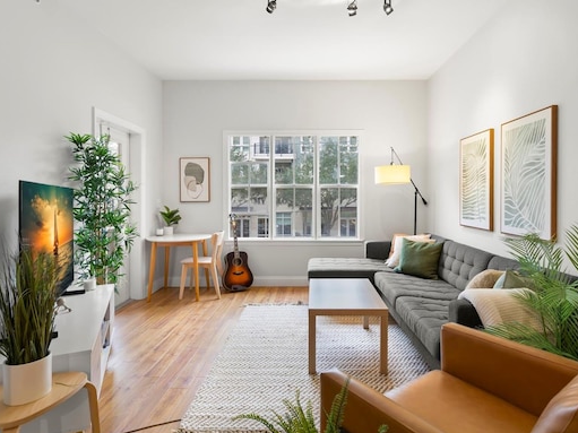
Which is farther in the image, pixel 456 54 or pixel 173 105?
pixel 173 105

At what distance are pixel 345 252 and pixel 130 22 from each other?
11.7 ft

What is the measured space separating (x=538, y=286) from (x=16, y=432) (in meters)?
2.27

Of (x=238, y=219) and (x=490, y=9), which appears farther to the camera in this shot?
(x=238, y=219)

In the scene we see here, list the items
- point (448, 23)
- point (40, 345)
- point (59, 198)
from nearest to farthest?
point (40, 345) < point (59, 198) < point (448, 23)

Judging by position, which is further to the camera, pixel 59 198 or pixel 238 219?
pixel 238 219

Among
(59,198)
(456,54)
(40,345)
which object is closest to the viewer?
(40,345)

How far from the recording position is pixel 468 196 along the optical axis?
11.5 ft

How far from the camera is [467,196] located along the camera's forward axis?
352 centimetres

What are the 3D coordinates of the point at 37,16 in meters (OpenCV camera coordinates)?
(-1.84, -1.47, 2.75)

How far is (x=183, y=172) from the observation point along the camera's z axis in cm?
505

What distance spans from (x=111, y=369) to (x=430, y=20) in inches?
153

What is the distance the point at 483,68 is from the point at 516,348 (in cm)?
276

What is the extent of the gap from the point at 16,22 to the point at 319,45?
2497 millimetres

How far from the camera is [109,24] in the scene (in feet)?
11.1

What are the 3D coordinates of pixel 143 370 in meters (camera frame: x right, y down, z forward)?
(-1.05, 1.11, 2.67)

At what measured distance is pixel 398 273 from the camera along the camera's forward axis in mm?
3684

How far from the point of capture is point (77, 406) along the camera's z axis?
5.64ft

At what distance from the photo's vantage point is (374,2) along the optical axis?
9.48 ft

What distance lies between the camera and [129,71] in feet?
13.5

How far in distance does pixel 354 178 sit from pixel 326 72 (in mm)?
1443

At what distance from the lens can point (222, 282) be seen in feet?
16.3

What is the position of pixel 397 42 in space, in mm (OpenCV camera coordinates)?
(1120, -1788, 3576)
